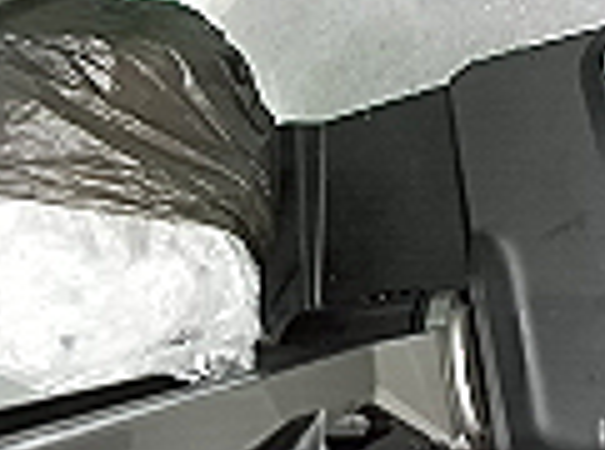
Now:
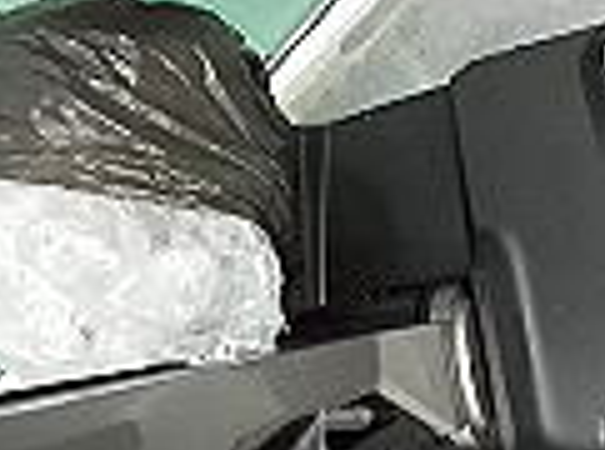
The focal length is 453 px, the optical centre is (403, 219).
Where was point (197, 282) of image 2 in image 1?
[174, 293]
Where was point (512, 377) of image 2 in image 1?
[507, 382]
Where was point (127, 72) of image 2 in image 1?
[100, 77]
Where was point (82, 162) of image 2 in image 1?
[53, 176]
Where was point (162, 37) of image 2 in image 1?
[139, 42]
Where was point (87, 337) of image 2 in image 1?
[66, 346]
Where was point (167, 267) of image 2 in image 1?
[143, 279]
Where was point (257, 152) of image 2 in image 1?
[237, 155]
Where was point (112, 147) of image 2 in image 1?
[85, 159]
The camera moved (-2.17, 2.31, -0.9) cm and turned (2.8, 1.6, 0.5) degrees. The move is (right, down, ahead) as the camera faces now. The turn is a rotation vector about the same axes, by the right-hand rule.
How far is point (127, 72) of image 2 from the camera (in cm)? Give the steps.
Same point in image 1: (100, 77)
Lens distortion: small
Corrected for the turn = (100, 77) rotated by (-2.8, -1.6, -0.5) degrees = (85, 101)
Parallax in x = 85 - 127 = -42 px
Pixels from centre = 85 - 403 = -318 px
Depth = (focal length * move right - pixels from centre * move ahead) / parallax = (453 * (-2.17) - (-318) * (-0.9)) / (-42) = (-983.01 - 286.2) / (-42) = -1269.21 / (-42) = 30.2 cm
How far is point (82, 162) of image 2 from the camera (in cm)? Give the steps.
Same point in image 1: (53, 176)
Lens distortion: small
Corrected for the turn = (53, 176) rotated by (-2.8, -1.6, -0.5) degrees = (33, 201)
Parallax in x = 33 - 82 = -49 px
Pixels from centre = 33 - 403 = -370 px
Depth = (focal length * move right - pixels from centre * move ahead) / parallax = (453 * (-2.17) - (-370) * (-0.9)) / (-49) = (-983.01 - 333) / (-49) = -1316.01 / (-49) = 26.9 cm
